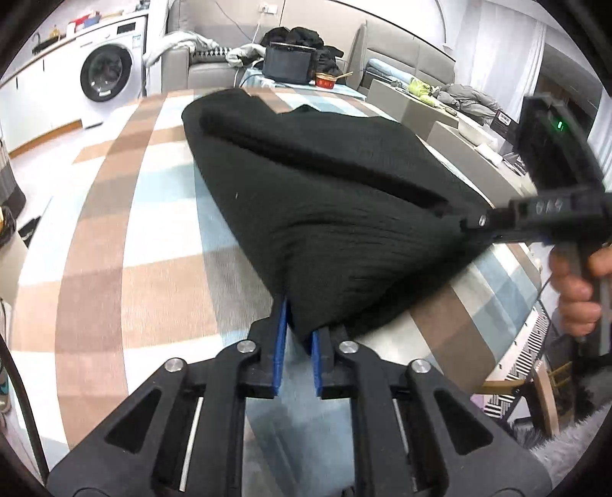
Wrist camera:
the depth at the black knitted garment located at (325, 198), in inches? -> I'd say 6.2 in.
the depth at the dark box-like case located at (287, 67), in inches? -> I'd say 39.7 in.
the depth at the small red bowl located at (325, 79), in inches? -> I'd say 45.0 in.
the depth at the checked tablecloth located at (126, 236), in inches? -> I'd say 6.5 in.
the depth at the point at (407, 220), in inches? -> I'd say 5.9 in.
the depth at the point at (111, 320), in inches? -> I'd say 4.5 in.
